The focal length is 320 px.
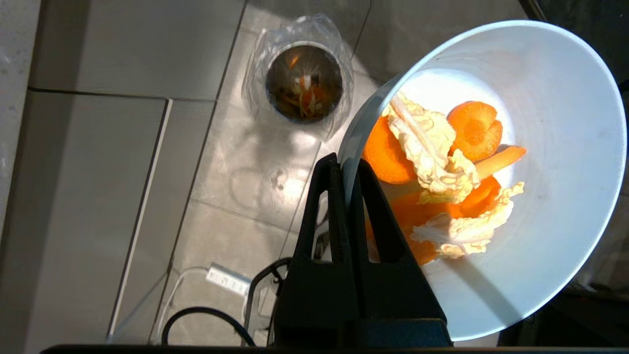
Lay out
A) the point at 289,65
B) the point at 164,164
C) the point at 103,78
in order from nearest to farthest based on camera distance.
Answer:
the point at 103,78
the point at 164,164
the point at 289,65

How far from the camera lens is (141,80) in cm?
49.9

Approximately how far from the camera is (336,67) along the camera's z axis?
76.7cm

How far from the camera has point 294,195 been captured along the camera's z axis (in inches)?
44.56

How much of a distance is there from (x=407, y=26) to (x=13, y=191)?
105.6 centimetres

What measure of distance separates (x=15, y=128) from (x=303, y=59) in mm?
686

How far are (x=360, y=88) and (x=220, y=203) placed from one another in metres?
0.627

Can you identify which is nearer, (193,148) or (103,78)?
(103,78)

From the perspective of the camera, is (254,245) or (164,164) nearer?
(164,164)

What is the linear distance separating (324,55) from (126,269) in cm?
67.9

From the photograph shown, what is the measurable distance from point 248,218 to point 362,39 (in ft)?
2.367

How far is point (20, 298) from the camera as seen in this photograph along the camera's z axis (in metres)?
0.387

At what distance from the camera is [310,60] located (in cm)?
86.3

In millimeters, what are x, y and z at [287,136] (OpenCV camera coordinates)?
(-93, -153, 1078)

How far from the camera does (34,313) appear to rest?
16.76 inches

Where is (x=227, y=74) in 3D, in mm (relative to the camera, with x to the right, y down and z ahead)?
(-281, -346, 1021)

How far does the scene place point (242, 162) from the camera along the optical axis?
1.098 metres

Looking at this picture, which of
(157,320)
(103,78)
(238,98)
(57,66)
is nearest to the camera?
(57,66)

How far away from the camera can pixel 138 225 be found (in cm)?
69.6

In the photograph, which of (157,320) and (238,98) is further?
(157,320)

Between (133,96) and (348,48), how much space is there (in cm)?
72.6

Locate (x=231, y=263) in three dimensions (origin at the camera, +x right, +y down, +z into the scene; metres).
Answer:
(-0.310, 0.305, 1.185)

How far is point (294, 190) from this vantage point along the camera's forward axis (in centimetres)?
112.7
